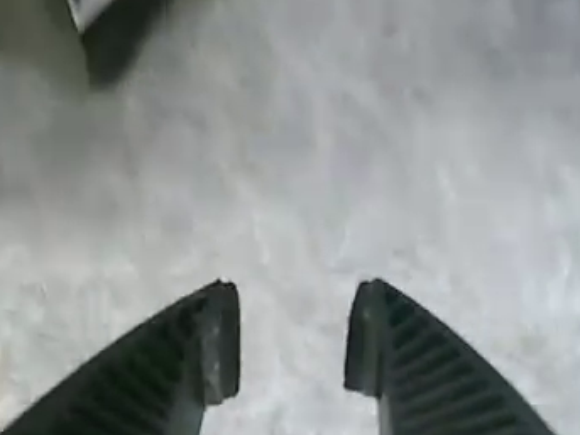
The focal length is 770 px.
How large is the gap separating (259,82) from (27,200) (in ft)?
0.227

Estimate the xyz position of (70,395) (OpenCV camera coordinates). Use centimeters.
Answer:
(-2.8, 2.2, 9.9)

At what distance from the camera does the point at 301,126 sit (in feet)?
0.643

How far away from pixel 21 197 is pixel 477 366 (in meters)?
0.136

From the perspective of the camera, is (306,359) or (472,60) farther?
(306,359)

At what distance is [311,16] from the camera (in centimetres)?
18.1

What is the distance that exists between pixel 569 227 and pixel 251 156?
9.2 centimetres

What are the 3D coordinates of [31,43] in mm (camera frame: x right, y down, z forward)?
(-61, -41, 177)

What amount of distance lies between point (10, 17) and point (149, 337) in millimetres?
98

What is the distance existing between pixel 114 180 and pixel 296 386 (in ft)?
0.290

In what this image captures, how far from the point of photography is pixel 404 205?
211 millimetres

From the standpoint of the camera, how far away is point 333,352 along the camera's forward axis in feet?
0.772

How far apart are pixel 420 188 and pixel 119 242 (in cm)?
8.3

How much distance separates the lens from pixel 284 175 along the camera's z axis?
203mm

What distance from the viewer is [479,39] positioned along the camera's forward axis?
18.8 cm

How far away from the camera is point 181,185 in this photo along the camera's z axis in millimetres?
202

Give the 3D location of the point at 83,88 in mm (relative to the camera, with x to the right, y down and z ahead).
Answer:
(-51, -31, 185)

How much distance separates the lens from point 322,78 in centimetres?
19.0

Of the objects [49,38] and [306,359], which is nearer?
[49,38]

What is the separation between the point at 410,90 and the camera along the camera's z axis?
0.193m
